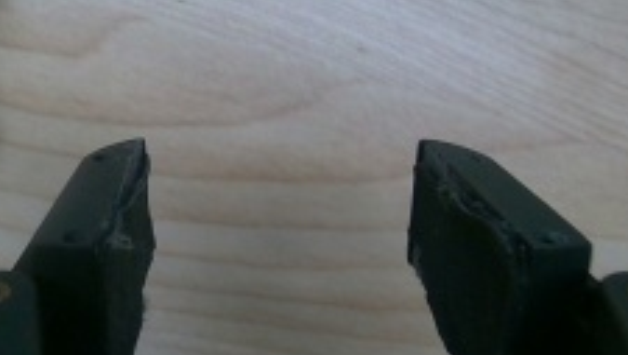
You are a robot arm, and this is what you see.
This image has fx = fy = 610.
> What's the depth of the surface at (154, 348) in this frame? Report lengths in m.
0.145 meters
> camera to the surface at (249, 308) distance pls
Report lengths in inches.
5.8 inches
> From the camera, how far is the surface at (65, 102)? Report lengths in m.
0.136 meters
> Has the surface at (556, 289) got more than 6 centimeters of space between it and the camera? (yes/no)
yes
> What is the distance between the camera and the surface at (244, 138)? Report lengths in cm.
14.3 centimeters
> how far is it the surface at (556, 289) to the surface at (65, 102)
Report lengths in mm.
110 millimeters
